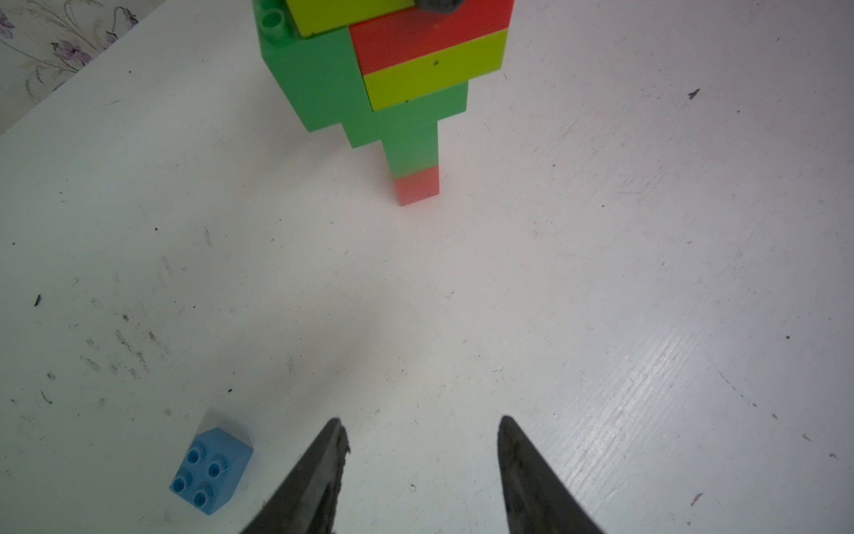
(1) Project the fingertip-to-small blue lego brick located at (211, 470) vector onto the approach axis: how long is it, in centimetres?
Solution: 4.7
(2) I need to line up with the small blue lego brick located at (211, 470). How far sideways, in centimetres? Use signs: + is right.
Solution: -12.9
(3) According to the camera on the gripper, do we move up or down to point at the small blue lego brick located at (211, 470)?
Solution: down
